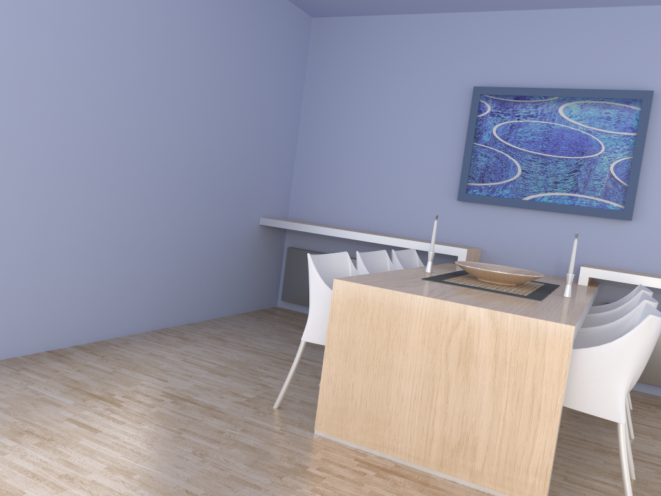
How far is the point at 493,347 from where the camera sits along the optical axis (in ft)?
7.33

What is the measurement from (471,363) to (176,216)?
8.28 feet

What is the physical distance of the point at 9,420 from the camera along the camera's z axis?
7.71 feet

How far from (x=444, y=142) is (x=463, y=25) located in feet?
3.08

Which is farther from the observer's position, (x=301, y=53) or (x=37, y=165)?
(x=301, y=53)

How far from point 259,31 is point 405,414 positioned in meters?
3.38

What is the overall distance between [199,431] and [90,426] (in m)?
0.45

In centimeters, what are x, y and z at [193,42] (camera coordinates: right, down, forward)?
(-94, -142, 394)

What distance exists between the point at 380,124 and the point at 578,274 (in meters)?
2.01

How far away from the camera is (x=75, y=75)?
3180 millimetres

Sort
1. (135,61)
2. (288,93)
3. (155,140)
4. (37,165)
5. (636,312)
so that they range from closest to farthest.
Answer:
1. (636,312)
2. (37,165)
3. (135,61)
4. (155,140)
5. (288,93)

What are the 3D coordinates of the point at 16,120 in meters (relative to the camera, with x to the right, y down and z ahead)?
(-1.60, -0.65, 2.92)

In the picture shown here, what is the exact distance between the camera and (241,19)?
435cm

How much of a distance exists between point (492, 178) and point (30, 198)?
10.5 ft

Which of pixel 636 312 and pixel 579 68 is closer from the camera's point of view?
pixel 636 312

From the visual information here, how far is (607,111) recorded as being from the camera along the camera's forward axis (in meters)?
4.08

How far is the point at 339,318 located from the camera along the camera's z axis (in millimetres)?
2542

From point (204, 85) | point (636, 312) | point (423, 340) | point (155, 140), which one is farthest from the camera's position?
point (204, 85)

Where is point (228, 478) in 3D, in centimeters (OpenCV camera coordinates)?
(-37, 85, 211)

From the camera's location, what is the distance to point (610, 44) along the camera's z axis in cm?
413

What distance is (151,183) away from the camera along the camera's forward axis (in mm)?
3795

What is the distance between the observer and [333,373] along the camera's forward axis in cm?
256

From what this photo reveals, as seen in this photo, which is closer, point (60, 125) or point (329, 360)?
point (329, 360)
